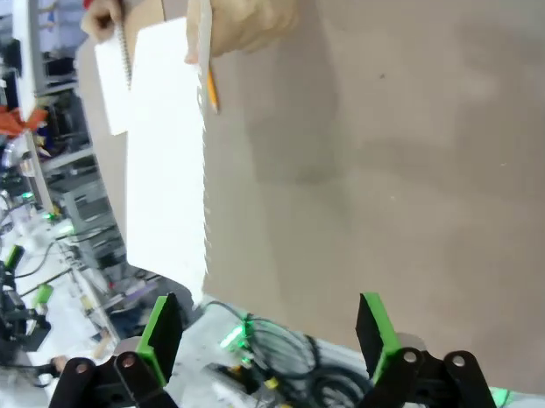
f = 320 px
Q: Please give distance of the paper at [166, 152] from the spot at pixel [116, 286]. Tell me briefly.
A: They're about 276.6 cm apart.
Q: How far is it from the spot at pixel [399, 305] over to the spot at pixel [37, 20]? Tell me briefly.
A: Best guess: 221.2 cm.
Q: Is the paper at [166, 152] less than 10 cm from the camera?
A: no
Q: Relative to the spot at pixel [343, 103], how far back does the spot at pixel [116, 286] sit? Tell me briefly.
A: Roughly 224.8 cm farther from the camera.
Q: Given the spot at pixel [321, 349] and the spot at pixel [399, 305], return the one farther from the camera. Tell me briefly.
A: That would be the spot at pixel [321, 349].
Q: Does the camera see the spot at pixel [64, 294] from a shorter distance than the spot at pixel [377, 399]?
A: no
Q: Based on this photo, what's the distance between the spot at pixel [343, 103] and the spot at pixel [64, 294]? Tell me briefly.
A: Around 277.1 cm, point to point.
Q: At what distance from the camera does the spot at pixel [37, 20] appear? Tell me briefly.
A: It's 129.9 cm away.
